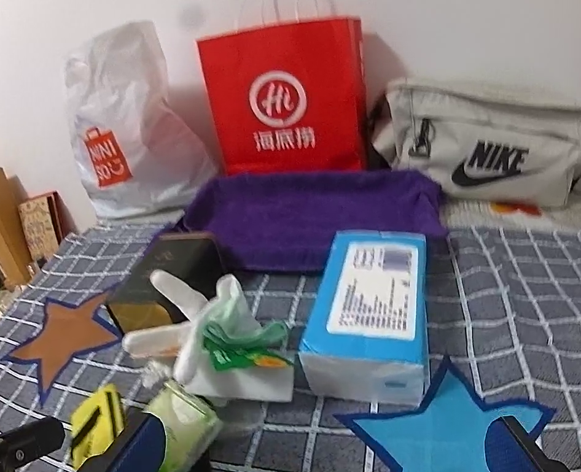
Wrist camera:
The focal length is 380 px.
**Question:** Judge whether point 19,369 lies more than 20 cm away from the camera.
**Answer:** yes

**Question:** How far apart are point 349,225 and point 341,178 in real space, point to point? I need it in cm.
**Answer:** about 10.2 cm

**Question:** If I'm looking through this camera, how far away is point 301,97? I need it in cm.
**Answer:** about 53.3 cm

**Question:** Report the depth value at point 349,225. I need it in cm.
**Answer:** about 49.2 cm

